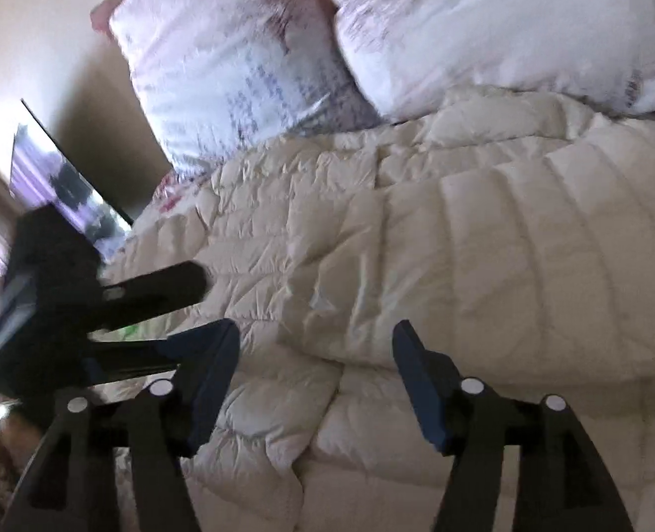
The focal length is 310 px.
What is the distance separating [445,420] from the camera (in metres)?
0.068

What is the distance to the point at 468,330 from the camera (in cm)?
14.3

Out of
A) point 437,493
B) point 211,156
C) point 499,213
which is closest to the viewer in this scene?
point 437,493

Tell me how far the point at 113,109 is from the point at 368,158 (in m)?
0.747

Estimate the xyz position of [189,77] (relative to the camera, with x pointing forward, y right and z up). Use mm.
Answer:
(346, -197, 270)

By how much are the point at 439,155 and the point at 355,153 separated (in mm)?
87

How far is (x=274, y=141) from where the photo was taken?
13.53 inches

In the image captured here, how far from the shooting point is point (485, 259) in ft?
0.518

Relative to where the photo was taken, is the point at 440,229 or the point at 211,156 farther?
the point at 211,156

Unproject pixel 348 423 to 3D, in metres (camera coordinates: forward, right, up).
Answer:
(0.153, 0.012, -0.087)

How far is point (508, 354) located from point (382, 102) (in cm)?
28.4

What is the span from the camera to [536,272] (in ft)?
0.454

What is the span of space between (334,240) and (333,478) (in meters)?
0.149

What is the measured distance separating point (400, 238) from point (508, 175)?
0.310 feet

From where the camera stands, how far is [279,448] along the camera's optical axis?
155mm

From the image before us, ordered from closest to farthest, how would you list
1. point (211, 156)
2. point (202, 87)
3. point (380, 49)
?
point (380, 49) < point (202, 87) < point (211, 156)

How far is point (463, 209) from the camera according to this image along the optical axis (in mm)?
184

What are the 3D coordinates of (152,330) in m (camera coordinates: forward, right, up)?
(0.281, -0.184, -0.070)

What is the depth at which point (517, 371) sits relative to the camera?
0.419 feet

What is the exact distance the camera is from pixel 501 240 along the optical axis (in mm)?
159

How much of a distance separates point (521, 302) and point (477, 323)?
0.089ft

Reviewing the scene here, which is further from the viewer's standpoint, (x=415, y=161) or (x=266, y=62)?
(x=266, y=62)

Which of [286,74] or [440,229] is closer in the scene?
[440,229]
